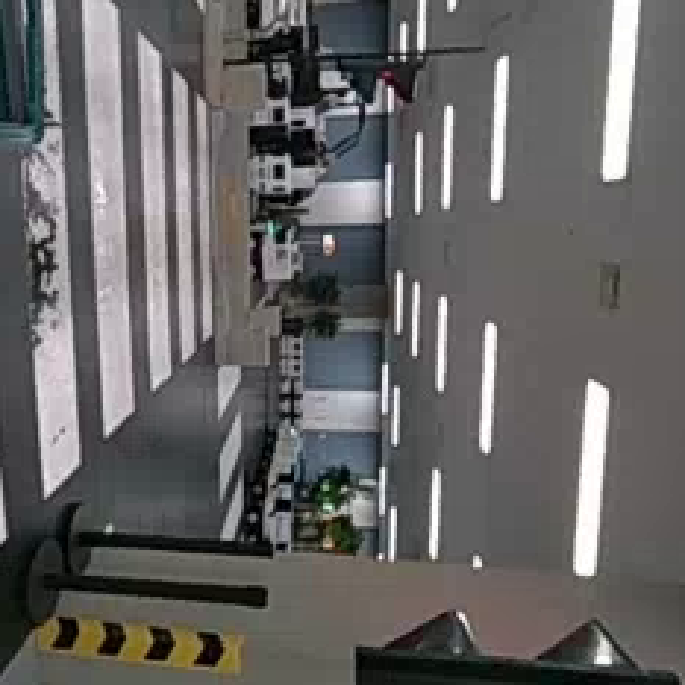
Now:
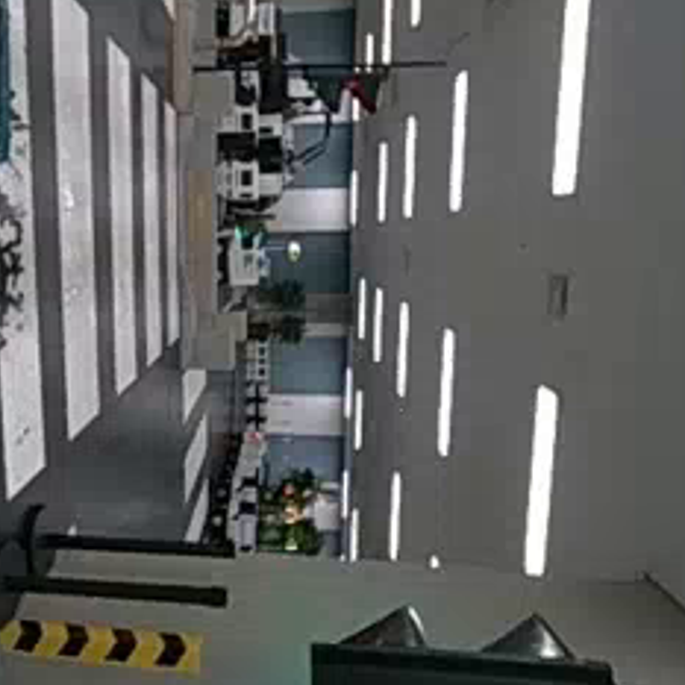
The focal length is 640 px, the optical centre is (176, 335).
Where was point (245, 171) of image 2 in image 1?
[278, 165]
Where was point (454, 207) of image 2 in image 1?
[495, 197]
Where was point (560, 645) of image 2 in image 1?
[621, 653]
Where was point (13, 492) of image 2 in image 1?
[50, 490]
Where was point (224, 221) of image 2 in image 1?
[257, 216]
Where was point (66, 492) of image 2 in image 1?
[101, 490]
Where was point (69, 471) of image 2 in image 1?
[104, 469]
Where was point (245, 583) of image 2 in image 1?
[284, 583]
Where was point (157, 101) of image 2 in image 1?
[188, 95]
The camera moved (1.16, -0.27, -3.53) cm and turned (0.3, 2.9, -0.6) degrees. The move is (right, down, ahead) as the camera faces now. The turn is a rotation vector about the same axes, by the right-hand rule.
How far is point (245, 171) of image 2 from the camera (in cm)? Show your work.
Same point in image 1: (278, 165)
Lens distortion: small
Without the rotation = (278, 165) rotated by (-0.3, -2.9, 0.6) degrees = (247, 171)
Disparity in x = 247 - 245 = 2 px, too small to triangulate
Depth: about 903.5 cm
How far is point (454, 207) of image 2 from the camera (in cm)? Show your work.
Same point in image 1: (495, 197)
Lens distortion: small
Without the rotation = (495, 197) rotated by (-0.3, -2.9, 0.6) degrees = (457, 207)
Disparity in x = 457 - 454 = 3 px, too small to triangulate
Depth: about 607.8 cm
